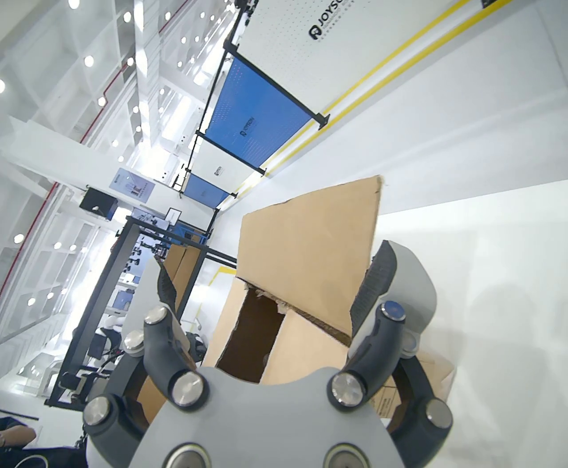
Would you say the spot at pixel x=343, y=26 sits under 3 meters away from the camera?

Yes

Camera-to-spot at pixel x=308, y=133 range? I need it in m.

2.44 meters

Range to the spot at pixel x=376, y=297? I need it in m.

0.08 meters

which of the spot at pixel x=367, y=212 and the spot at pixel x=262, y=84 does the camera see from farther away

The spot at pixel x=262, y=84

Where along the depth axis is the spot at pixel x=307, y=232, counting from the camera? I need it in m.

0.22 meters

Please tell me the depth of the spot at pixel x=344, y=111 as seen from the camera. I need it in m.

1.93 meters

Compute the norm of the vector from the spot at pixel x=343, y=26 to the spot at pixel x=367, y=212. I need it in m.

1.97 meters

